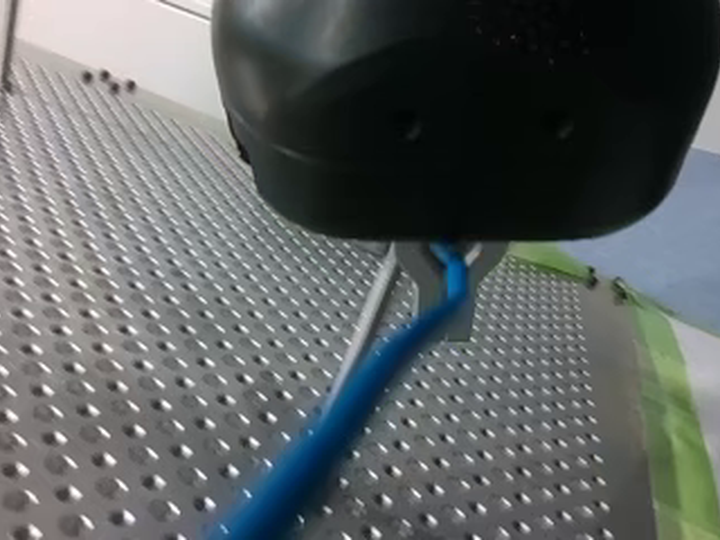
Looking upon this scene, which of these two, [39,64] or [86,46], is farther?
[86,46]

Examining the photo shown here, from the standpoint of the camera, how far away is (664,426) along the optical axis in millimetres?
418

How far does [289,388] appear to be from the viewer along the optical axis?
32.5 centimetres

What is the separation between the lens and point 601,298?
60.9 cm

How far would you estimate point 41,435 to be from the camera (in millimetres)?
251

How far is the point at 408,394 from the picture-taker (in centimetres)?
35.4

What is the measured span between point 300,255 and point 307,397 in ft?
0.529

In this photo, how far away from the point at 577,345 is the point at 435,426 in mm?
195

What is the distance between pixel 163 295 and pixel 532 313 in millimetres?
277

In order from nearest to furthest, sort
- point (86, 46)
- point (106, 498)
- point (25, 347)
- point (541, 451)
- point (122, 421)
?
point (106, 498)
point (122, 421)
point (25, 347)
point (541, 451)
point (86, 46)

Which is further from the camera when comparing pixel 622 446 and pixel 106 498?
pixel 622 446

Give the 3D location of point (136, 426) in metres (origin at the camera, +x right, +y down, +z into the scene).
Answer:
(-0.087, 0.061, 0.271)

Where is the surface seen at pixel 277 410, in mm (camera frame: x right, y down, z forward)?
(-37, 63, 307)

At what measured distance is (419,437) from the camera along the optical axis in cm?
32.4

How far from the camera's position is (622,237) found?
789 mm

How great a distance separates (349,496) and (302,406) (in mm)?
57

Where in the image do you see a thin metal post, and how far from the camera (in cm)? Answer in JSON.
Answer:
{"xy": [367, 322], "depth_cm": 23.7}

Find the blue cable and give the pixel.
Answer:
(358, 399)

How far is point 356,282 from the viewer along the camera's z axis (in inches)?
18.20
